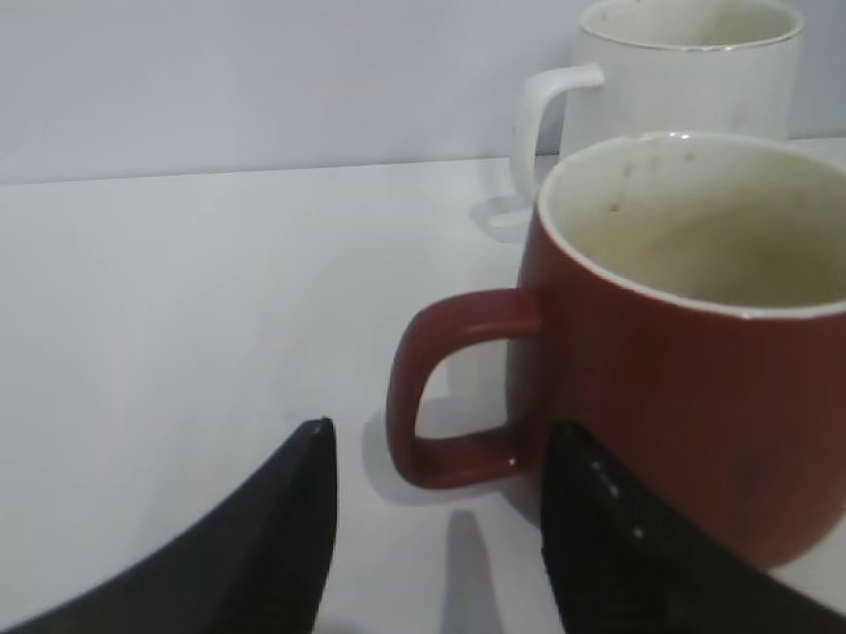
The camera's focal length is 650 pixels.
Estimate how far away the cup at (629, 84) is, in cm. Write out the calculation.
True size ≈ 9.9 cm
Edge pixels: (517, 112), (800, 44)
Size in the image = √((800 − 517)² + (112 − 44)²) = 291 px
Depth = focal length × true size / size in the image = 650 × 9.9 / 291 = 22.1 cm
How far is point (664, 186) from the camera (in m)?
0.171
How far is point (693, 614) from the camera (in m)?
0.063
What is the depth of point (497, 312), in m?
0.141
